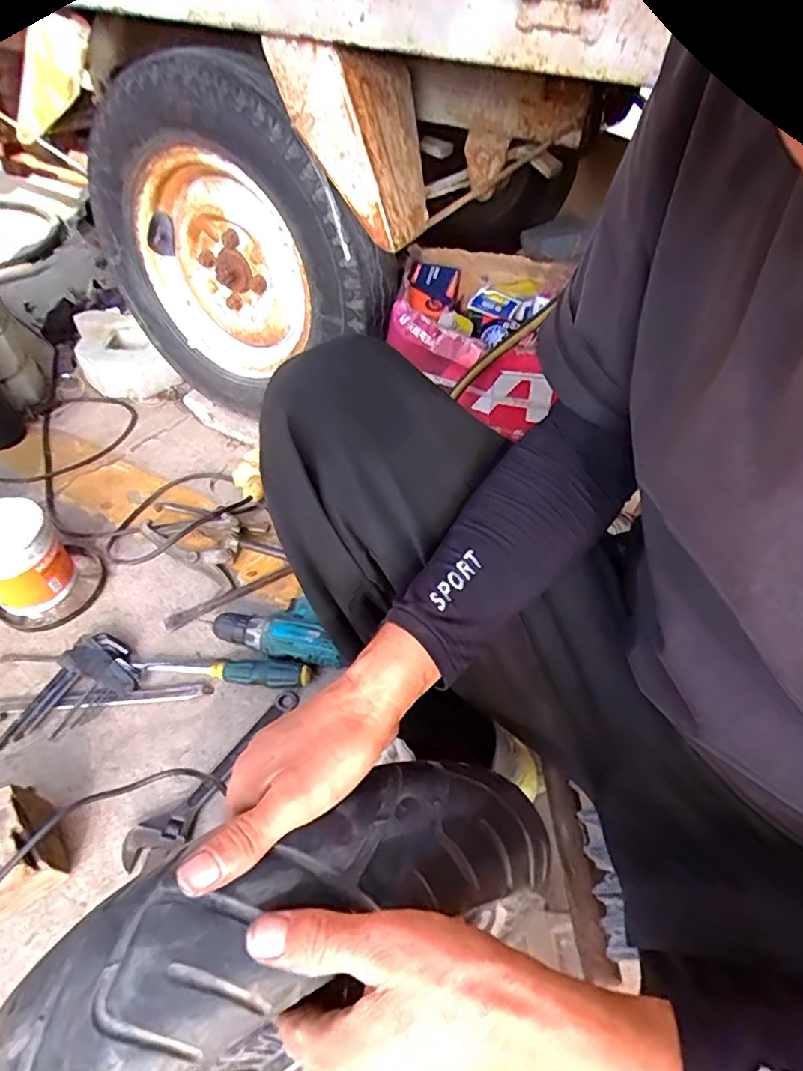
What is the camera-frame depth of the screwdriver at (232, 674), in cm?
74.7
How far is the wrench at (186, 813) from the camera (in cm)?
66.8
